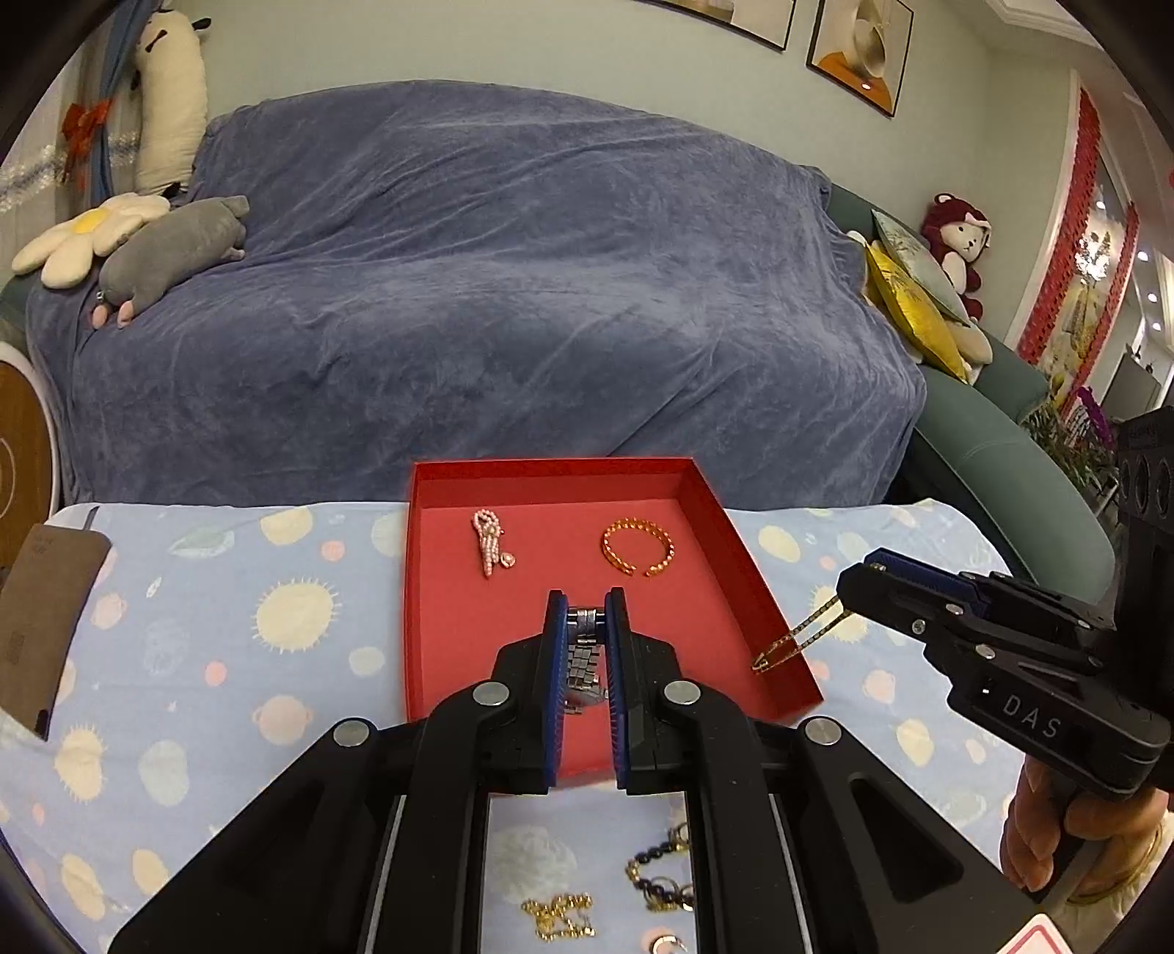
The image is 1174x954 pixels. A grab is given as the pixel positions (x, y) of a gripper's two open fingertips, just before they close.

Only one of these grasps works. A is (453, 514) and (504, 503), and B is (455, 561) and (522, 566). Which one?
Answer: B

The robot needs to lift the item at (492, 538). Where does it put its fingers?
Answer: [[451, 542], [525, 533]]

